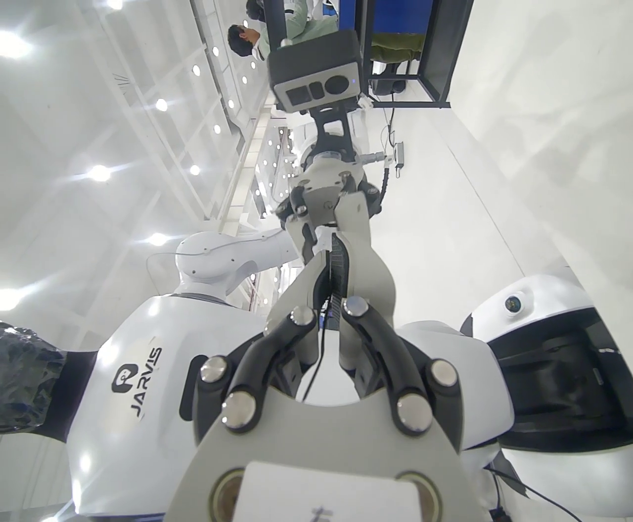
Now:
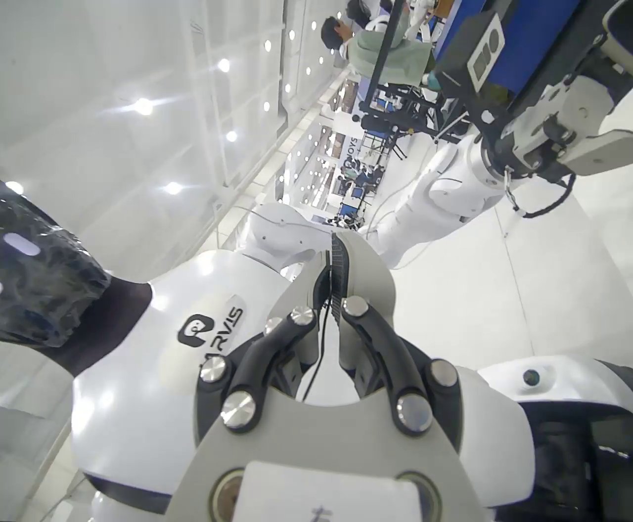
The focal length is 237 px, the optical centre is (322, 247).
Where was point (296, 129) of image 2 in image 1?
[254, 140]
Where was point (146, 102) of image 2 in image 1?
[102, 169]
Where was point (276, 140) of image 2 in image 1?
[239, 157]
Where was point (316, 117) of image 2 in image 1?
[268, 122]
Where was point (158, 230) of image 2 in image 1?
[158, 281]
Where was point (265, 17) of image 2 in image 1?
[184, 45]
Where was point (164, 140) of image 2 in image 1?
[131, 196]
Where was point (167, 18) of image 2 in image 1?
[91, 82]
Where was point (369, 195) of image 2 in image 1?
hidden
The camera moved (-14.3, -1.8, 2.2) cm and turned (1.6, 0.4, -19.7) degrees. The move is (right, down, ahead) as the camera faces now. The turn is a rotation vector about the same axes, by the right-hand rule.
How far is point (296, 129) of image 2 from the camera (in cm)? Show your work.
Match in image 1: (254, 140)
Lens distortion: small
Corrected for the turn = (254, 140) rotated by (-1.6, -0.4, 19.7) degrees = (292, 131)
Disparity in x = 292 - 296 = -4 px, too small to triangulate
Depth by eye: about 648.4 cm
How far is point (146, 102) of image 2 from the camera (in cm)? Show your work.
Match in image 1: (102, 169)
Lens distortion: too large to triangulate
Depth by eye: about 298.1 cm
